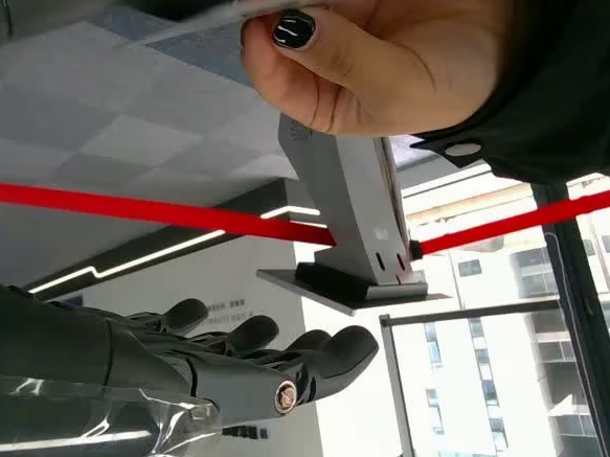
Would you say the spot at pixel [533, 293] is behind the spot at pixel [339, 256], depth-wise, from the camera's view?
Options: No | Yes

Yes

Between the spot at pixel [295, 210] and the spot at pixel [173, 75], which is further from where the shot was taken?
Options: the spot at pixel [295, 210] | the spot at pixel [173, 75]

the spot at pixel [295, 210]

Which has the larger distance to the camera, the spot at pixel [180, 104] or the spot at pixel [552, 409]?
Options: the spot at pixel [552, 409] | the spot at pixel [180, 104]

the spot at pixel [552, 409]

